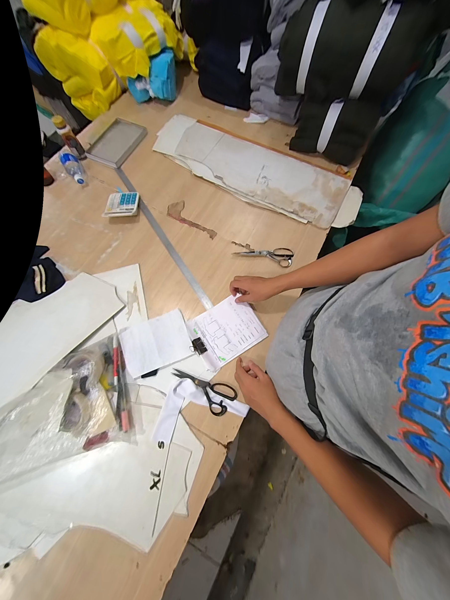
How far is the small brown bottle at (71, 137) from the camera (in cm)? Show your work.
Endpoints: (54, 115), (83, 160)
True span: about 21.4 cm
Span in pixels = sqrt((83 - 54)^2 + (160 - 115)^2) = 54 px
Focal length: about 190 px
Depth = focal length * true span / span in pixels = 190 * 21.4 / 54 = 75.3 cm
